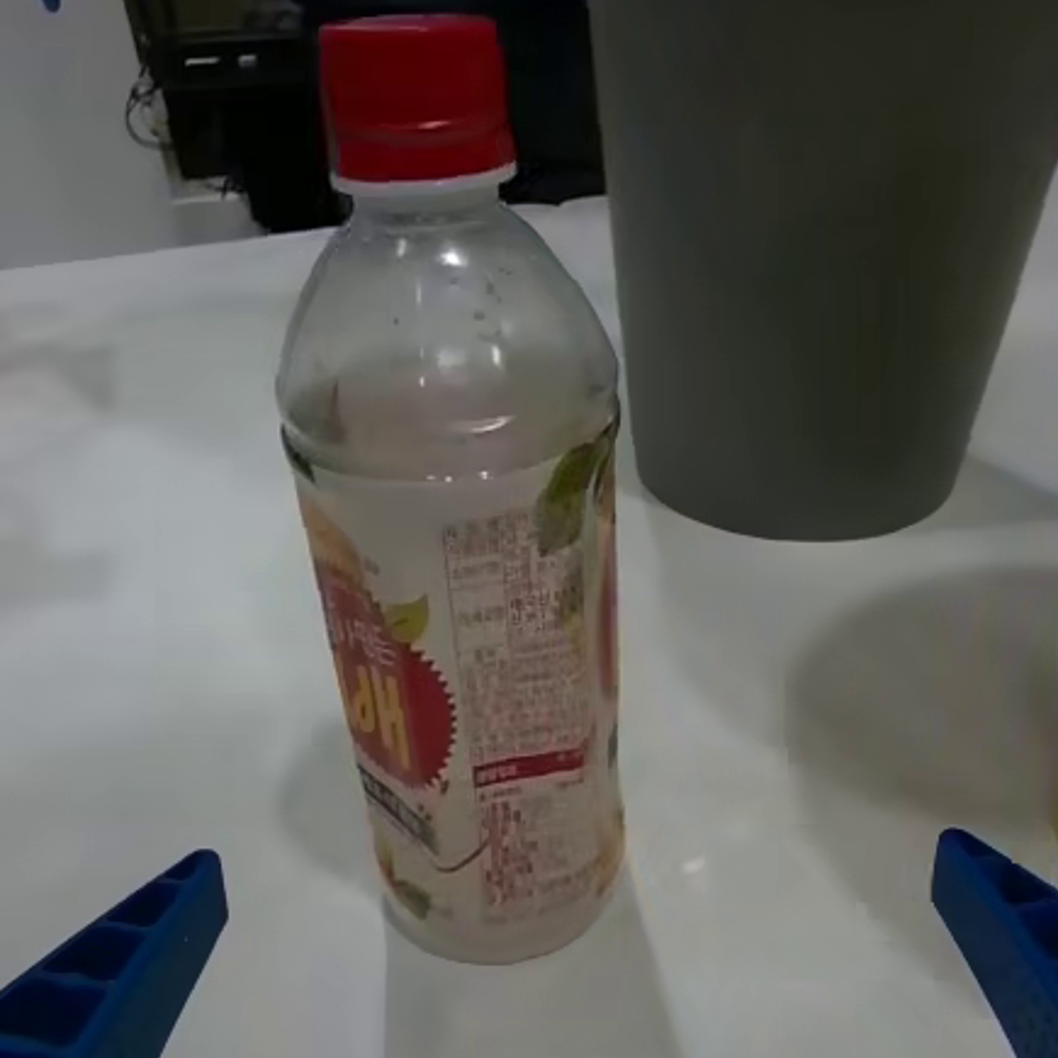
Does the bottle @ x=451, y=426 surpass 37 mm in width?
Yes.
Estimate depth: the bottle @ x=451, y=426. I need it in millimetres.
165 mm.
